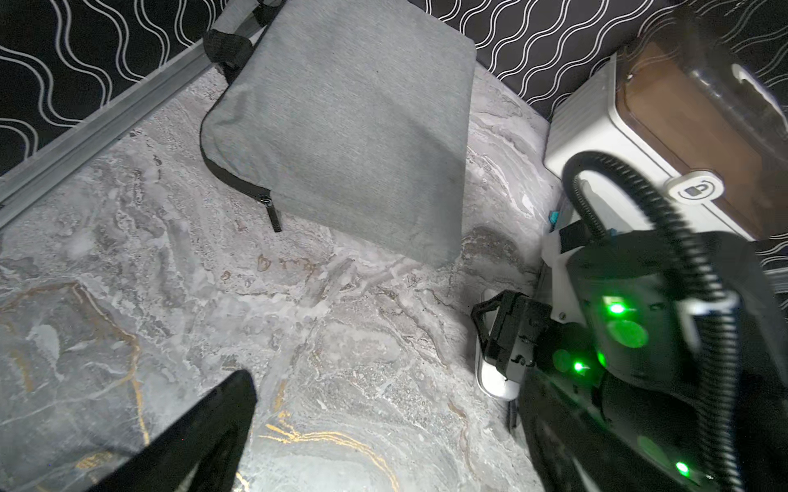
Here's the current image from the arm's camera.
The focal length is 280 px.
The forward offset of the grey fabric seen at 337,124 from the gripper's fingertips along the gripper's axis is 28 centimeters.
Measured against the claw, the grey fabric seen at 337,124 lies left.
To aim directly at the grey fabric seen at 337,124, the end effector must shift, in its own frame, up.
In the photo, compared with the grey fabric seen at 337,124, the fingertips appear lower.
